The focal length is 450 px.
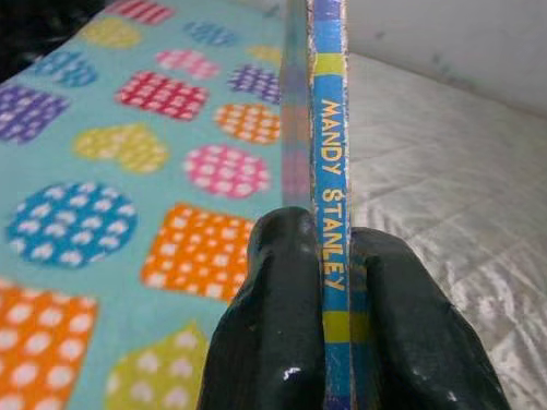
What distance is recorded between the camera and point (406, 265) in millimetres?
75

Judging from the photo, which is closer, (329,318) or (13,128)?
(329,318)

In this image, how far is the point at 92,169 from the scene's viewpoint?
0.585 m

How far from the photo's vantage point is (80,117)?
0.665m

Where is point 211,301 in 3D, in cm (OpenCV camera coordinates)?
(-6.6, 10.3, 47.6)

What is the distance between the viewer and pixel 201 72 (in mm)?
875

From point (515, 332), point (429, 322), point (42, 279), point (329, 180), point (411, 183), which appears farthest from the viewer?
point (411, 183)

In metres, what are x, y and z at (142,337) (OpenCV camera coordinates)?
(-0.123, 0.125, 0.426)

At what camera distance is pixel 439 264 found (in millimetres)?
631

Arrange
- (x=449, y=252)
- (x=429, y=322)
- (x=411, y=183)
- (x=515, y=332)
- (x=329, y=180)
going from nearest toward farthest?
(x=429, y=322) < (x=329, y=180) < (x=515, y=332) < (x=449, y=252) < (x=411, y=183)

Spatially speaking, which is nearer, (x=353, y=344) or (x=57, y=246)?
(x=353, y=344)

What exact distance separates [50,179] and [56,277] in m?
0.153

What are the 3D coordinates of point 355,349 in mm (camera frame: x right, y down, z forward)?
(15, 27, 81)

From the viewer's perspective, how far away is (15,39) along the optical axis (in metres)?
0.862

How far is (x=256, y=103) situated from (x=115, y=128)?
0.282 metres

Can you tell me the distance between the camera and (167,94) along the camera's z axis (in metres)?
0.780

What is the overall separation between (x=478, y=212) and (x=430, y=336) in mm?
795

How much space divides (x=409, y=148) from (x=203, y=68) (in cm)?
44.7

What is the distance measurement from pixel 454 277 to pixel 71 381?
0.493 metres

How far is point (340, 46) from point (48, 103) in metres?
0.674

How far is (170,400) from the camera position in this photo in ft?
1.269

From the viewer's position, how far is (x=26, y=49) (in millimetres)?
863
